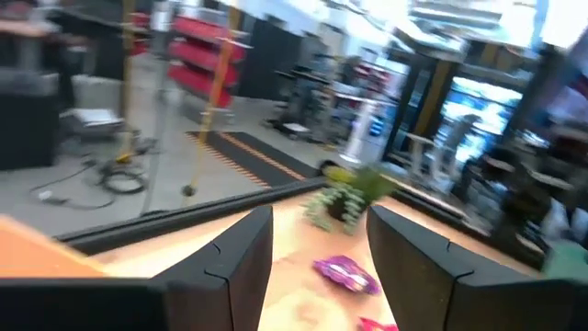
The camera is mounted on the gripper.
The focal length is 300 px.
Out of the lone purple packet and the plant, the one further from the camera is the plant.
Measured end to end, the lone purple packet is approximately 8.4 centimetres.
